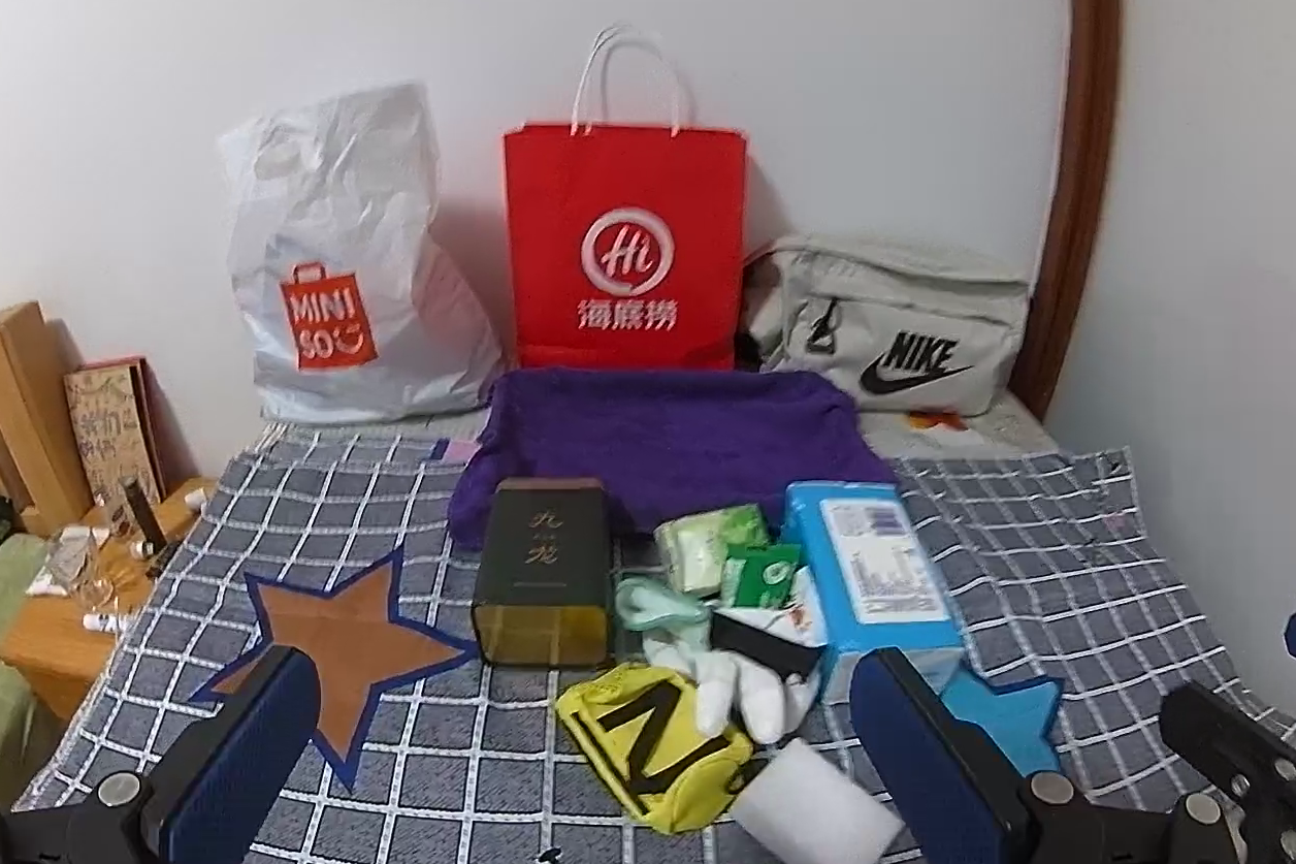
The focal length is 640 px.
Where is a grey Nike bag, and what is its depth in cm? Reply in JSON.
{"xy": [897, 339], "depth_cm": 59.4}
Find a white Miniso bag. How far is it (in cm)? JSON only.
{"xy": [350, 272], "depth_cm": 48.9}
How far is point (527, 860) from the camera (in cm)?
27.5
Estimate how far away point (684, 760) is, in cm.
30.7
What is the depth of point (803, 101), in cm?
58.7
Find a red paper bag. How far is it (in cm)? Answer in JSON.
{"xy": [625, 251], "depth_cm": 57.2}
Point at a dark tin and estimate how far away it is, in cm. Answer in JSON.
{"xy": [543, 576], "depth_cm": 36.3}
